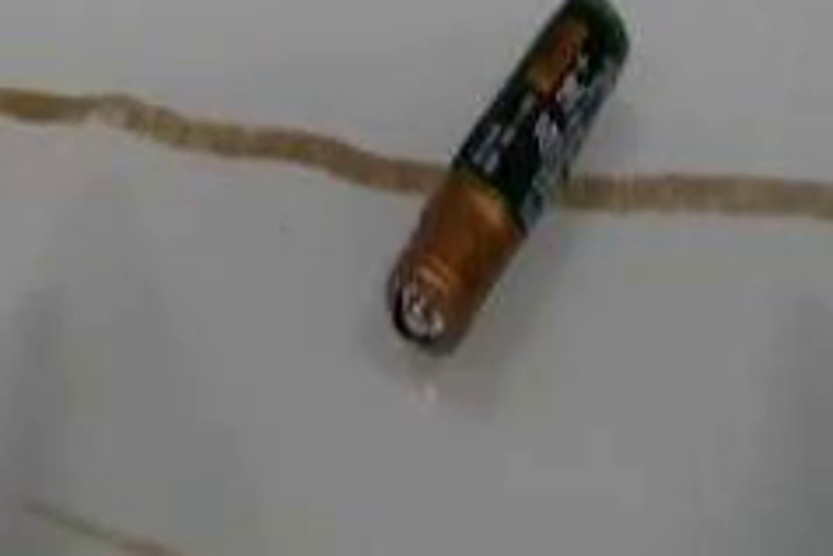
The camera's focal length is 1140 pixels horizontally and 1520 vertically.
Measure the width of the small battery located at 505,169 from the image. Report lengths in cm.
1.1
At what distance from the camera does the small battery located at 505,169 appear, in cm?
13.0
